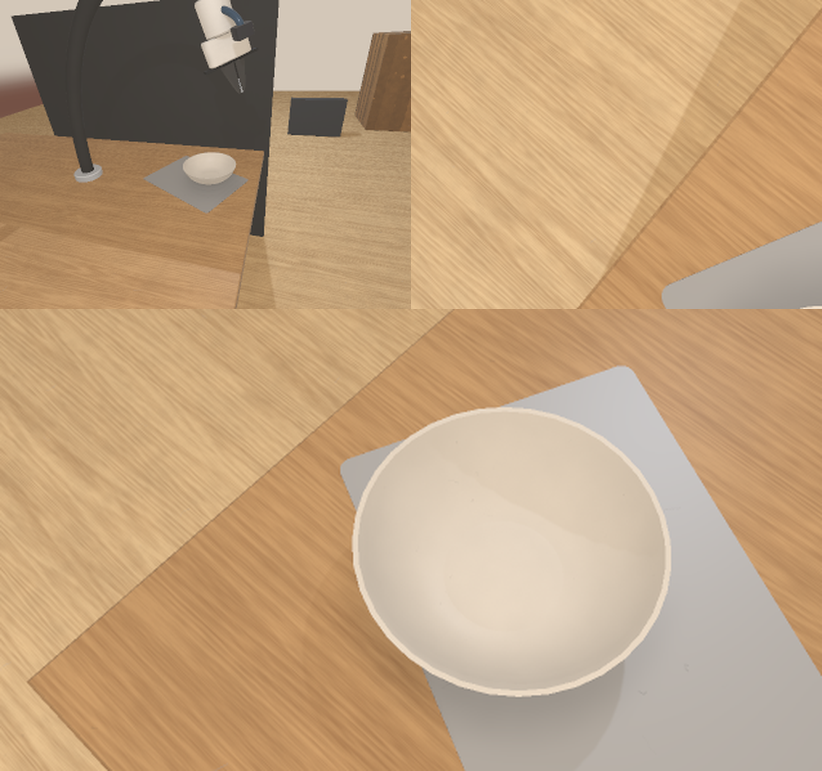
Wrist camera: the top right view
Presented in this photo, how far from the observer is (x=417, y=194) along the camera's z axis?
1.32 m

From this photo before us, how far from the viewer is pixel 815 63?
1.307ft

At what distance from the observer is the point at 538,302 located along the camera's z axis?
1.27 metres

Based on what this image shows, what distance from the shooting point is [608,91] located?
3.938 feet

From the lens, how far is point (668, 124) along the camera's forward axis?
46.40 inches

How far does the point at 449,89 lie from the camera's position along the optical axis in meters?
1.28

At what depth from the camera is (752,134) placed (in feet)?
1.35

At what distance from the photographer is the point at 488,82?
1258 millimetres
